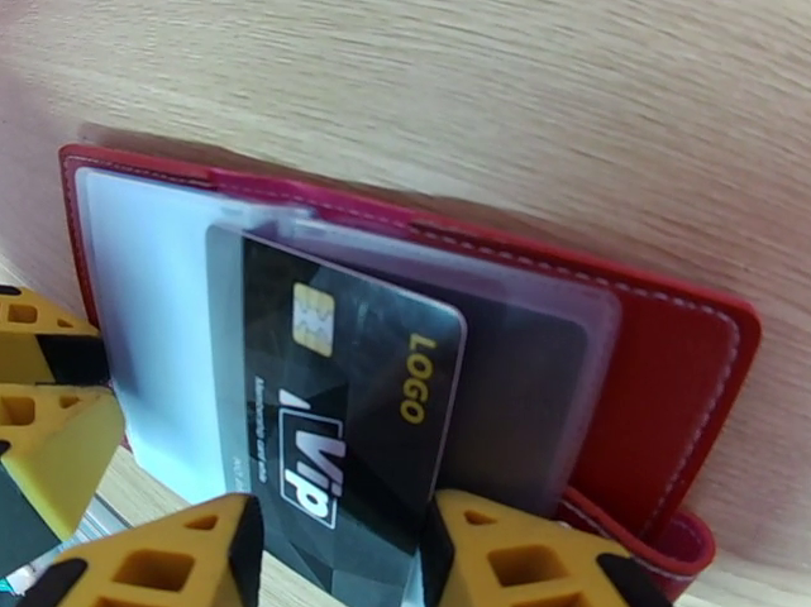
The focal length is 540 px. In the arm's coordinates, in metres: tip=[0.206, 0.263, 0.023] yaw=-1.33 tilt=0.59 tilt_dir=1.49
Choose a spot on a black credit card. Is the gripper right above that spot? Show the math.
Black credit card: at (343, 396)
Going straight down, the gripper lands at: (362, 501)
Offset right in the image ≈ -0.005 m
Offset up in the image ≈ 0.023 m
Image right, in the arm's axes = (cos(yaw), sin(yaw)) = (cos(-1.33), sin(-1.33)) = (0.238, -0.971)
Image up, in the arm's axes = (-sin(yaw), cos(yaw)) = (0.971, 0.238)
Move = offset right × image right + offset up × image up = -0.005 × (0.238, -0.971) + 0.023 × (0.971, 0.238) = (0.021, 0.010) m
Goal = tip + move = (0.206, 0.263) + (0.021, 0.010) = (0.227, 0.273) m
Length of the move = √(0.021² + 0.010²) = 0.023 m
Lined up (within 0.02 m)? 0.023 ≥ 0.02, so no
